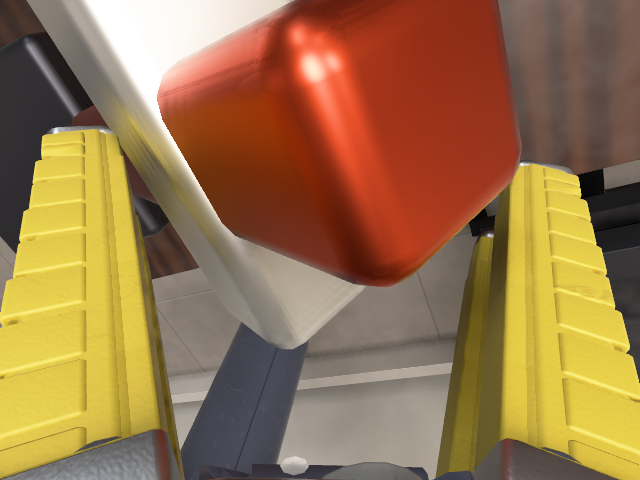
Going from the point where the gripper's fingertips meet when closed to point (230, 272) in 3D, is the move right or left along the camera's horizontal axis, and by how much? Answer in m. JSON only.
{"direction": "left", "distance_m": 0.025}

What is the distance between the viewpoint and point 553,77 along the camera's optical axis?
1.428 feet

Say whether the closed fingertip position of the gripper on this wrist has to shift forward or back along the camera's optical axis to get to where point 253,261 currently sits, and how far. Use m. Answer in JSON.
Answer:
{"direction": "back", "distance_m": 0.026}

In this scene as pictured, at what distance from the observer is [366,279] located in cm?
7.1

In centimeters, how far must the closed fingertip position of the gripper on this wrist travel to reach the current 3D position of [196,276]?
172.0

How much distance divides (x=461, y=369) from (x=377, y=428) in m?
1.68

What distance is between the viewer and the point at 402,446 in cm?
152.4

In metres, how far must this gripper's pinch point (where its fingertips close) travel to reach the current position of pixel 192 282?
1.75

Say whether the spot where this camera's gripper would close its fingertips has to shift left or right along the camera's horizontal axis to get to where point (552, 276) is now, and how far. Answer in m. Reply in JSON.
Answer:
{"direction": "right", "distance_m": 0.053}

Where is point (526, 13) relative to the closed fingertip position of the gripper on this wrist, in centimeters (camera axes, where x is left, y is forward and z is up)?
(-20.5, 26.3, 20.9)

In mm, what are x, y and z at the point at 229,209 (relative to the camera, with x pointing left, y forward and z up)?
(22, 101, 7)

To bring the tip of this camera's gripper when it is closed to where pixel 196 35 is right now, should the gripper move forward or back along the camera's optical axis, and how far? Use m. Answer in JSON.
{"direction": "back", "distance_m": 0.047}

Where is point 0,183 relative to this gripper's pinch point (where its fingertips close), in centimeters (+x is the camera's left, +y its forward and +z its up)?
(25.8, 18.9, 3.1)

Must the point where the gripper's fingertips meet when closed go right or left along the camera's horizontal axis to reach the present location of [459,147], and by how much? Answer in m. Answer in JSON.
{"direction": "right", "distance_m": 0.025}

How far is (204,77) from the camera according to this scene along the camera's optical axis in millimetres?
73

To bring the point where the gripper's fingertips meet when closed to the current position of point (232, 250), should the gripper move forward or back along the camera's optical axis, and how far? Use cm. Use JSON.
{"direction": "back", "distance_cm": 2.9}

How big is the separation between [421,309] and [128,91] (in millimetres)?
1647

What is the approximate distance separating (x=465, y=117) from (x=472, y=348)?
6.9 centimetres

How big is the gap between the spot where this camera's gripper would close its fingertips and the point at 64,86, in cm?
23.9

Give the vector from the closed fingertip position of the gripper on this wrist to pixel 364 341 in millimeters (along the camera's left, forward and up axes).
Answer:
(-195, 1661, -458)
